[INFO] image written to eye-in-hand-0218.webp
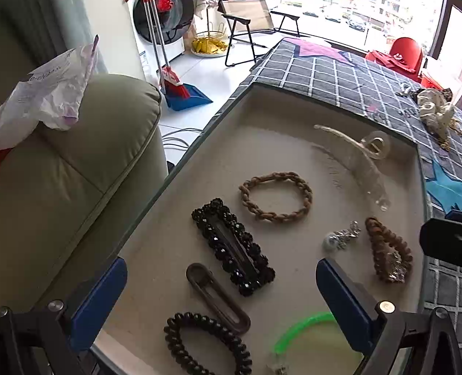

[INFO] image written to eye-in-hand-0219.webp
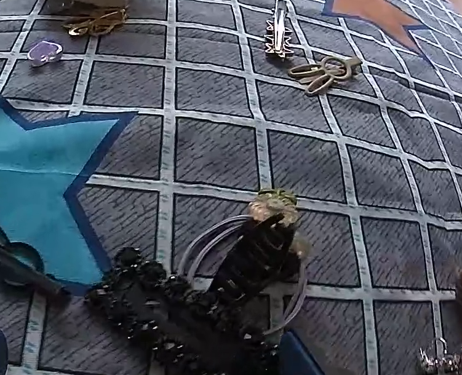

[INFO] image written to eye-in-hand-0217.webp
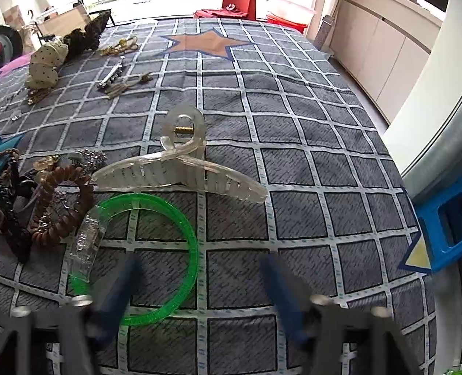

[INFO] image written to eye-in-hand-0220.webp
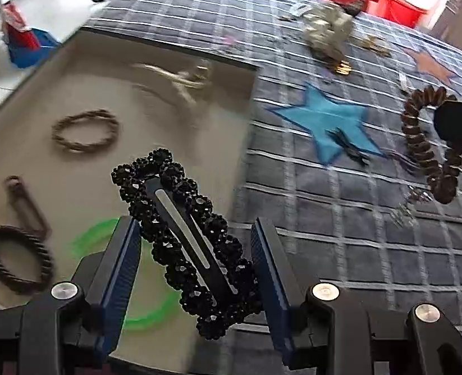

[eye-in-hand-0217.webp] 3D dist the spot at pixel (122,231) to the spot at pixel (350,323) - 128 mm
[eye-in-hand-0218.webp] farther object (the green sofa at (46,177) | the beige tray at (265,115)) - the green sofa
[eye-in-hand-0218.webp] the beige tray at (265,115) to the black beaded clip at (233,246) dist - 159 mm
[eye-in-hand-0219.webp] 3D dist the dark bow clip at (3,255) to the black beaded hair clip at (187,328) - 72 mm
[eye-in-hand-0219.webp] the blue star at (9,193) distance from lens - 132 mm
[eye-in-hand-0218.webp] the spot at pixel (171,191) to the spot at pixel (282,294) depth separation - 28 mm
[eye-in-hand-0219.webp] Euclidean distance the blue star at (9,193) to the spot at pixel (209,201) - 81 mm
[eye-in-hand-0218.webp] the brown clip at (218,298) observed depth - 140 mm
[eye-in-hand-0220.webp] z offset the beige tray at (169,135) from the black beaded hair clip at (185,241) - 179 mm
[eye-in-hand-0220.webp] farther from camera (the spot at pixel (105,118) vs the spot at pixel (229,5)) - the spot at pixel (229,5)
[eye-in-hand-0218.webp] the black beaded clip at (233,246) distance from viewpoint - 156 mm
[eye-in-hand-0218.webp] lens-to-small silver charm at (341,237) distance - 162 mm
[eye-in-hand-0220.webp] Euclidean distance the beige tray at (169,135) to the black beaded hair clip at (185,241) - 194 mm
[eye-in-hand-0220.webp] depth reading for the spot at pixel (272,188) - 295 mm
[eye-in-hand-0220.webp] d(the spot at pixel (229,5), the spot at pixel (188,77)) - 266 mm
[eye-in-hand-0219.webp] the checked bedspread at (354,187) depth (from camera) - 179 mm
